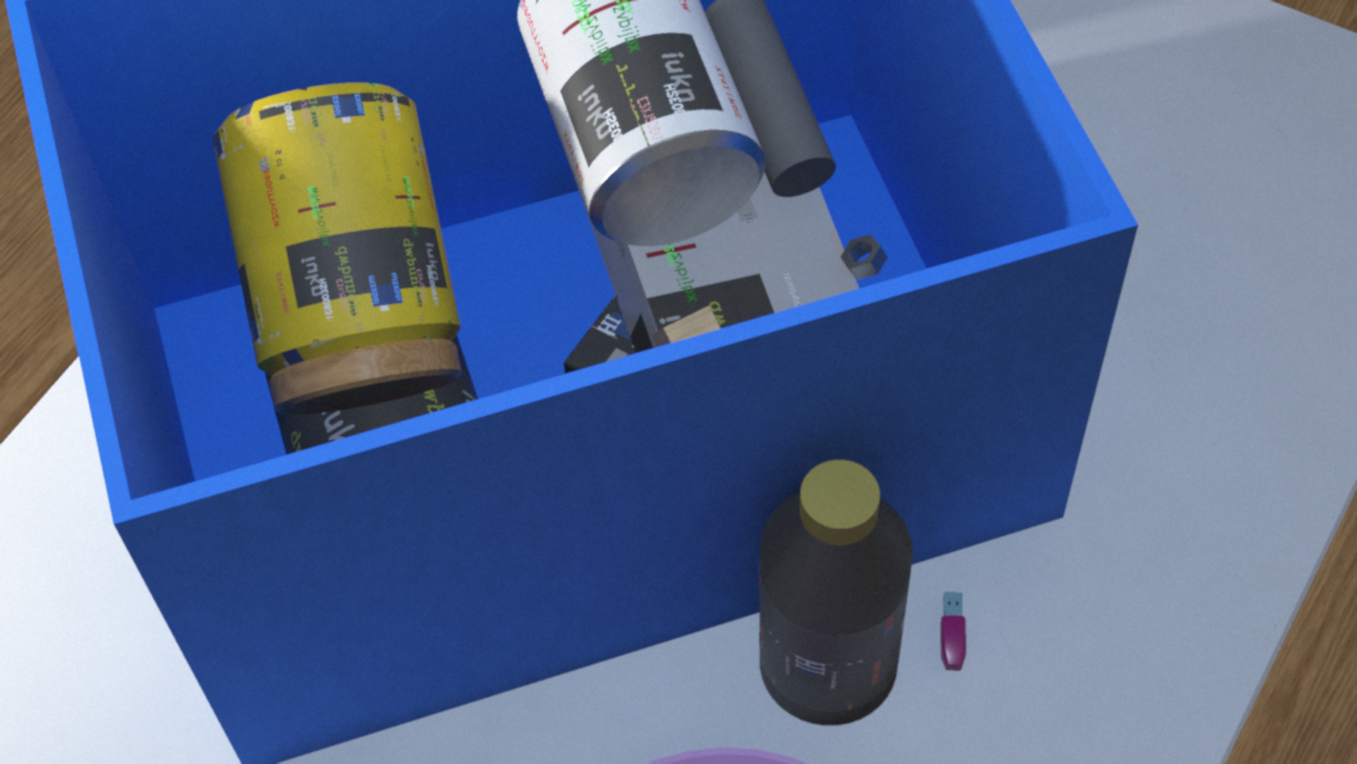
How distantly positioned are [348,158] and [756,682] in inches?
11.34

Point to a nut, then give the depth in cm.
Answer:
(860, 249), 88.7 cm

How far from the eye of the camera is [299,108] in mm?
814

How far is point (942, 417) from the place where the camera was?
2.732 feet

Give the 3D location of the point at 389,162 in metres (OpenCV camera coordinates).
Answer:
(-0.115, -0.087, 0.824)

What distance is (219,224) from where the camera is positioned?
98.7 cm

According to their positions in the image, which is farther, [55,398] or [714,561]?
[55,398]

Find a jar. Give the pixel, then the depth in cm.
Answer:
(338, 247), 80.9 cm

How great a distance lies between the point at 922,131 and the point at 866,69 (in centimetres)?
7.5

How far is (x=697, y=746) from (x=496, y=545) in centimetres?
15.1

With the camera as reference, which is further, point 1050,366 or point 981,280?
point 1050,366

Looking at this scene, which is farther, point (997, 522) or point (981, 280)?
point (997, 522)

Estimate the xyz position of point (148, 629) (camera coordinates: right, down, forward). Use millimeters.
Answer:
(-237, 111, 929)

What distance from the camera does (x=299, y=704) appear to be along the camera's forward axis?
0.86 m

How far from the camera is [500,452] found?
2.454 ft

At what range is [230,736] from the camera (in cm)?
85.9

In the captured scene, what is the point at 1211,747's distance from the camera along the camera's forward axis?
0.88m

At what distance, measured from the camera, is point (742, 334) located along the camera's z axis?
741mm

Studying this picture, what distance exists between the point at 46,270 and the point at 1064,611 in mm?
1513
